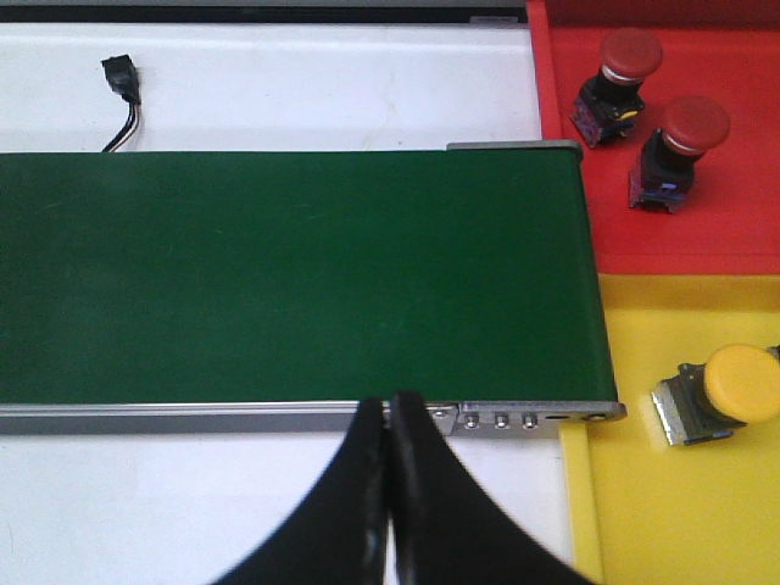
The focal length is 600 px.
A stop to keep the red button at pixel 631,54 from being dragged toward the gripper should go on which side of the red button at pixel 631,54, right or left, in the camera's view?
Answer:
left
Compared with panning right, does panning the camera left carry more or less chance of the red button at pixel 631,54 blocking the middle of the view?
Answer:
less
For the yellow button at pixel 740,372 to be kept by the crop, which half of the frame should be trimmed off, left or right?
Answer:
left
